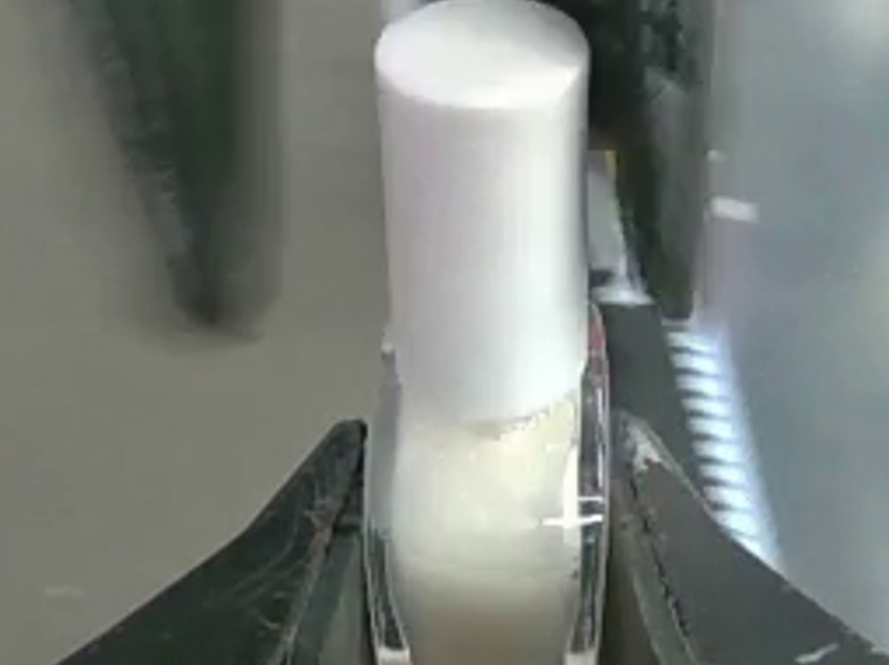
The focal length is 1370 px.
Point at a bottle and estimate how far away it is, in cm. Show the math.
Pixel: (484, 470)
Edges: (386, 376), (603, 376)
Apparent size = 603 − 386 = 217 px
Real size ≈ 1.9 cm
Depth = focal length × real size / apparent size = 1370 × 1.9 / 217 = 12.0 cm
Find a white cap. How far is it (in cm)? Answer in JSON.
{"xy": [484, 75], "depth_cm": 9.5}
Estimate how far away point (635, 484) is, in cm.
12.4
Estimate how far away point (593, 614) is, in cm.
11.7
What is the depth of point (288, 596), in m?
0.10
